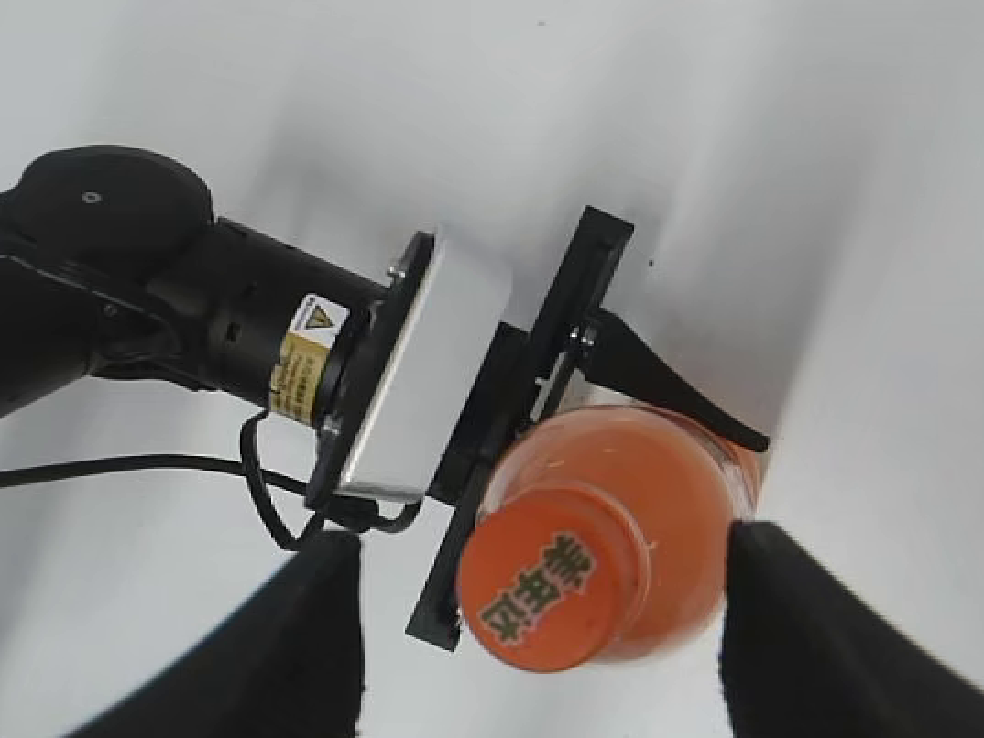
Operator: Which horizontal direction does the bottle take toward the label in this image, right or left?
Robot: Left.
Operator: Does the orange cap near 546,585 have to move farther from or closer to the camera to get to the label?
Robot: Farther.
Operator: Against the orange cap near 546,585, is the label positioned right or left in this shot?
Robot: Left.
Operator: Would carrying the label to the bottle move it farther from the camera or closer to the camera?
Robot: Closer.
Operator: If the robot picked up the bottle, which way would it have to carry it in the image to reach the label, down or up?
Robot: Up.
